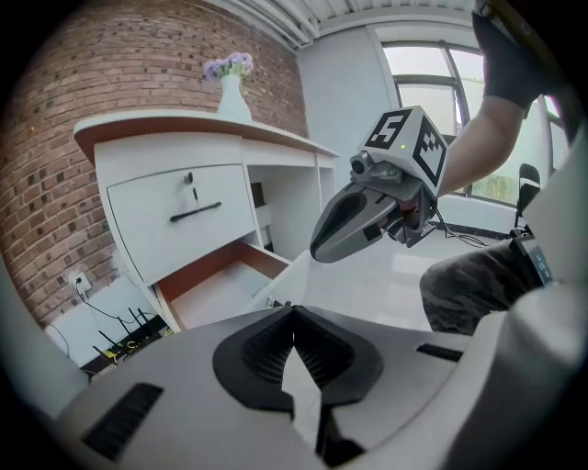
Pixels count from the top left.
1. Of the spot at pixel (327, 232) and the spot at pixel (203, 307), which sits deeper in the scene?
The spot at pixel (203, 307).
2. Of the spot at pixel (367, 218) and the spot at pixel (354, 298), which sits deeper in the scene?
The spot at pixel (354, 298).
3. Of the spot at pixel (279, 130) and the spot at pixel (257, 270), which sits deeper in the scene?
The spot at pixel (257, 270).
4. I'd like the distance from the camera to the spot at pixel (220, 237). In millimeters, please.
Approximately 307 millimeters.
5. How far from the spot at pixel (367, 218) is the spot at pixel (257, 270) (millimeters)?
Approximately 420 millimeters.
